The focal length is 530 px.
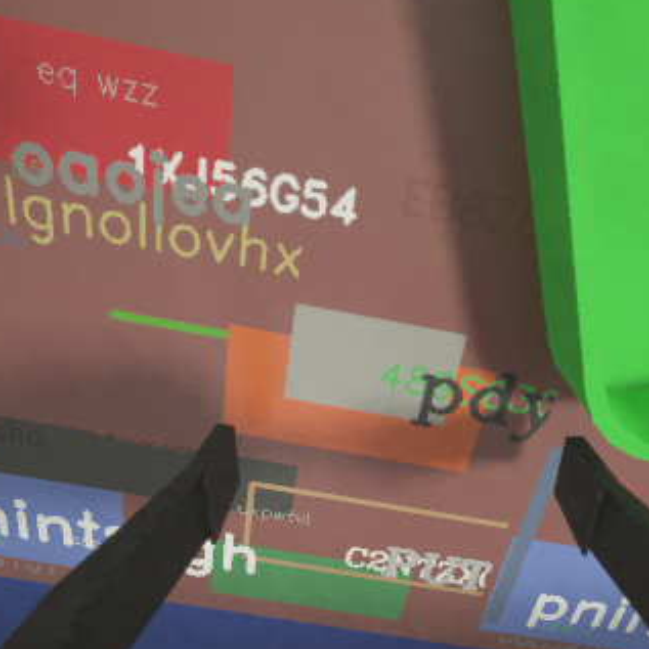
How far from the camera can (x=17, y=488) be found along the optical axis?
22.2 cm

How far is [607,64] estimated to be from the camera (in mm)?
144

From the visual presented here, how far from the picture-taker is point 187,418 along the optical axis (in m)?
0.202

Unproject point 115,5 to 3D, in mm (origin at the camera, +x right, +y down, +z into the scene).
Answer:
(-55, -84, 159)

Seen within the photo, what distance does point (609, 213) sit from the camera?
0.510 feet

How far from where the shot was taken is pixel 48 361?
0.657 ft

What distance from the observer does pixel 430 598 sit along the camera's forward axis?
0.219 meters

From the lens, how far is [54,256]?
7.33 inches

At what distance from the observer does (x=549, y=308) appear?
16.2cm

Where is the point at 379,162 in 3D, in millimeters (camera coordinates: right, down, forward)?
(17, -47, 163)

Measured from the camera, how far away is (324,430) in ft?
0.644
